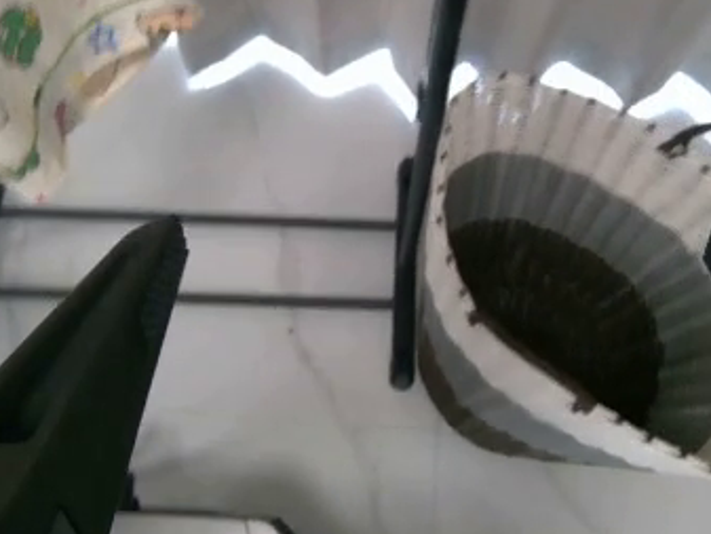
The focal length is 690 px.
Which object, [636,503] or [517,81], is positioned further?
[636,503]

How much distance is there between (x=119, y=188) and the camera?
124.7 centimetres

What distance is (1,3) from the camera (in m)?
0.497

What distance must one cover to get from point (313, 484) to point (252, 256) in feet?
1.296

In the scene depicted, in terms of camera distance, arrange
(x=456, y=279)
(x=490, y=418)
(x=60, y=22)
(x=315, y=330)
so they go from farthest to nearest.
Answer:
(x=315, y=330) → (x=490, y=418) → (x=456, y=279) → (x=60, y=22)

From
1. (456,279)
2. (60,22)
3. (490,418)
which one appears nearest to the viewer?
(60,22)

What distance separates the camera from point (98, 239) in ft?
3.975

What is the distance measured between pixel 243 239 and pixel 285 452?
1.218 feet

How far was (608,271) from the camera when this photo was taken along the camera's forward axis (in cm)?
104.3

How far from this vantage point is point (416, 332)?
113.3cm

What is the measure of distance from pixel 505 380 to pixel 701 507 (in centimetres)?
55.8

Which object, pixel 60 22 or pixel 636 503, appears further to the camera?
pixel 636 503

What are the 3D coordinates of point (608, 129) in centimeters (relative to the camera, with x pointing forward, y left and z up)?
(83.2, -31.4, 17.0)

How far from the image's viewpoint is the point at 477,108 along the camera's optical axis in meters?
0.861

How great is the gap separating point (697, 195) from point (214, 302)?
762 mm

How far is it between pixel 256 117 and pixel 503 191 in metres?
0.526

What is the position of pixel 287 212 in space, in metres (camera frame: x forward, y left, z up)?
(1.237, 0.119, 0.099)

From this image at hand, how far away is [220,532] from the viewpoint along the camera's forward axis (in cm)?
81.6

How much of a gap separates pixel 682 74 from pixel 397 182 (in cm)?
64.7

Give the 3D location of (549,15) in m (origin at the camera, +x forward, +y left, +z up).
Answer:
(1.370, -0.397, 0.513)

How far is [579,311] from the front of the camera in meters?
1.093

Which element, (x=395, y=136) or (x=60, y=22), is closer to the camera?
(x=60, y=22)

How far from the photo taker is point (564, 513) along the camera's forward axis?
107.5 cm
